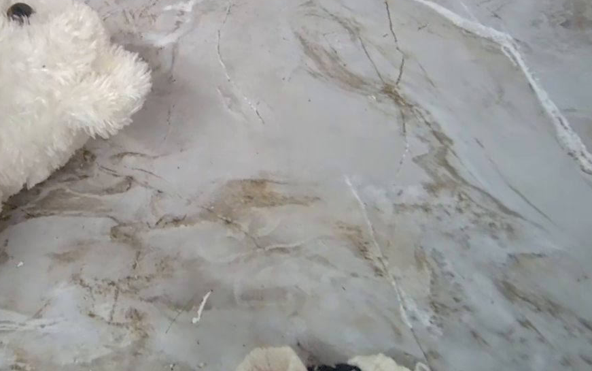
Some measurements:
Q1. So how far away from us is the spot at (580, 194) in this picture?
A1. 319 millimetres

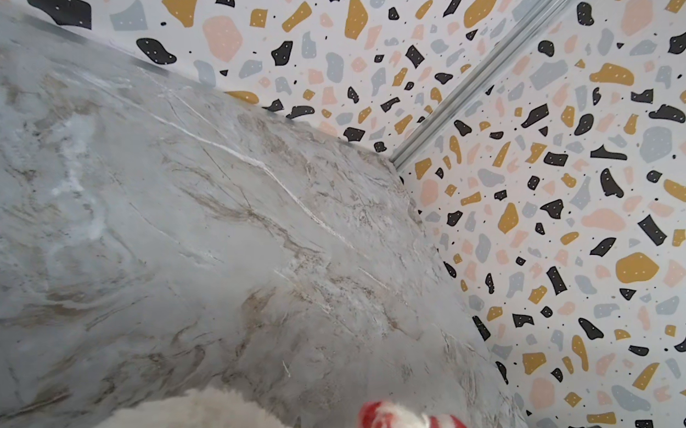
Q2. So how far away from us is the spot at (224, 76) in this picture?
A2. 631 millimetres

